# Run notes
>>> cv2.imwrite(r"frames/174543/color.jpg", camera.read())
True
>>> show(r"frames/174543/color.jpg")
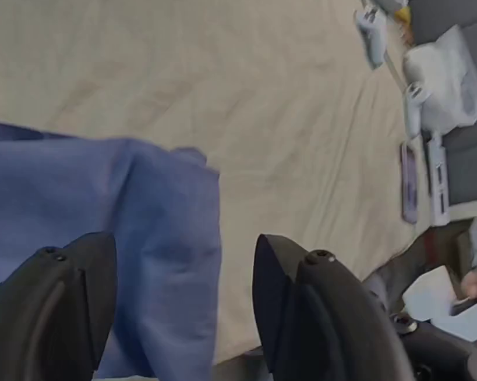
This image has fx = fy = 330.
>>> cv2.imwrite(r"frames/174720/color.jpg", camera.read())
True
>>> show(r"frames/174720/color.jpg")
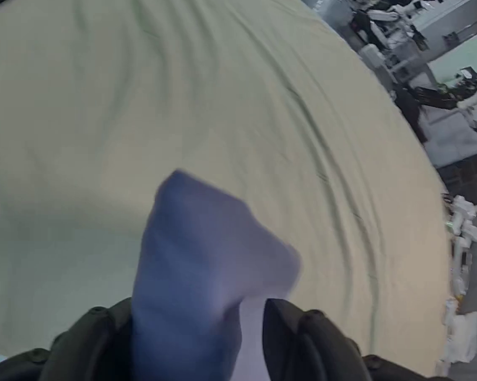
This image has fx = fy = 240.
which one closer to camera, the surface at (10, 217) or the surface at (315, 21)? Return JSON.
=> {"result": "surface at (10, 217)"}
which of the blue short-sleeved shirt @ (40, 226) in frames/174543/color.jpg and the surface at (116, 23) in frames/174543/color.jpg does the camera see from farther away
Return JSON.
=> {"result": "surface at (116, 23) in frames/174543/color.jpg"}
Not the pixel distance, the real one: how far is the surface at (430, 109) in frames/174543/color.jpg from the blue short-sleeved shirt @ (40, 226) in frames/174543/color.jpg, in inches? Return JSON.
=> {"result_in": 33.9}
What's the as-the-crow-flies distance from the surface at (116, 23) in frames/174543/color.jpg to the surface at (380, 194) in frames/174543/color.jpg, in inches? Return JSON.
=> {"result_in": 19.3}
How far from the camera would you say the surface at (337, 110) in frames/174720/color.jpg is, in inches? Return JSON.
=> {"result_in": 20.8}
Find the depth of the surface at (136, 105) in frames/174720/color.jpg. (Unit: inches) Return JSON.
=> {"result_in": 10.5}
